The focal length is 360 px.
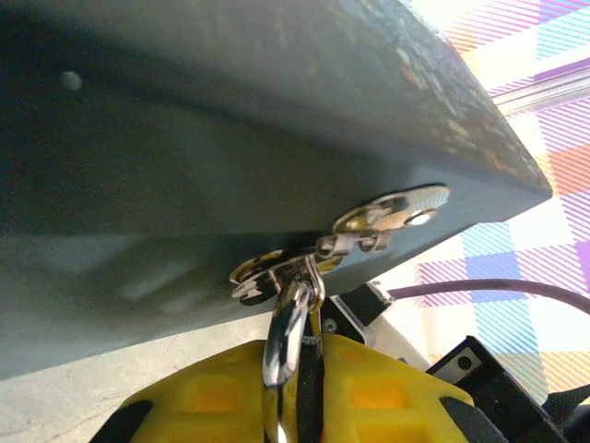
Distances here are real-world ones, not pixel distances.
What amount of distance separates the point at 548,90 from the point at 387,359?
2.686 feet

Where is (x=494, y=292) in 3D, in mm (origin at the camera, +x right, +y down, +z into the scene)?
(376, 127, 659)

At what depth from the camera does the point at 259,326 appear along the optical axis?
0.211m

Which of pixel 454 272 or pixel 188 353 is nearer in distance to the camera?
pixel 188 353

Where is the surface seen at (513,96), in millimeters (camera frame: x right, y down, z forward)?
(444, -250, 709)

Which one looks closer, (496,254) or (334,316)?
(334,316)

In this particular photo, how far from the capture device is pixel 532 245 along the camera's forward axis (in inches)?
25.59

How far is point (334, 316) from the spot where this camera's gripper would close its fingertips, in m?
0.109

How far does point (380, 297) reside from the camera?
20.6cm

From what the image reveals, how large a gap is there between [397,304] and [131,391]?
16.48 inches

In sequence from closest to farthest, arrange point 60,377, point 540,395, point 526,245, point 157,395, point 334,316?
1. point 157,395
2. point 60,377
3. point 334,316
4. point 540,395
5. point 526,245

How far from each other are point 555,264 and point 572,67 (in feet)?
1.201

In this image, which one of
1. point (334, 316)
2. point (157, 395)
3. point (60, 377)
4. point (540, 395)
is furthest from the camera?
point (540, 395)

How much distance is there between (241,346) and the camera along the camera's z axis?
0.084m

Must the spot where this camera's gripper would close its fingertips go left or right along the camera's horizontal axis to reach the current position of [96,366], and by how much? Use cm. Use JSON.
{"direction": "left", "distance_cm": 6.8}

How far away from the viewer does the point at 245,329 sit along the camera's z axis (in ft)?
0.654

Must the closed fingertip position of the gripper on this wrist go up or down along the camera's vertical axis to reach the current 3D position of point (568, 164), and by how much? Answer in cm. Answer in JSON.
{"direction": "up", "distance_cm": 14.1}

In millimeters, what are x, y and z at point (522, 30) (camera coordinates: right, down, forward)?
(378, -311, 582)

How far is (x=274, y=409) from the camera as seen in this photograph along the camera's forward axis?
61 millimetres

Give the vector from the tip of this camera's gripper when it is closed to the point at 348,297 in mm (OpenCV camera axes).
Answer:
(33, 7, 112)

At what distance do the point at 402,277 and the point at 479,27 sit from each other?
415mm

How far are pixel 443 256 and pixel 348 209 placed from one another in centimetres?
72.7

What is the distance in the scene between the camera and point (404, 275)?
55.4cm

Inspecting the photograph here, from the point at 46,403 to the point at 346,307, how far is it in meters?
0.140

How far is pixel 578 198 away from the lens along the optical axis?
0.634 meters

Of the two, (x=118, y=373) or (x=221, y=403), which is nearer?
(x=221, y=403)

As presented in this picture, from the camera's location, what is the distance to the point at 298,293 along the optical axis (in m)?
0.067
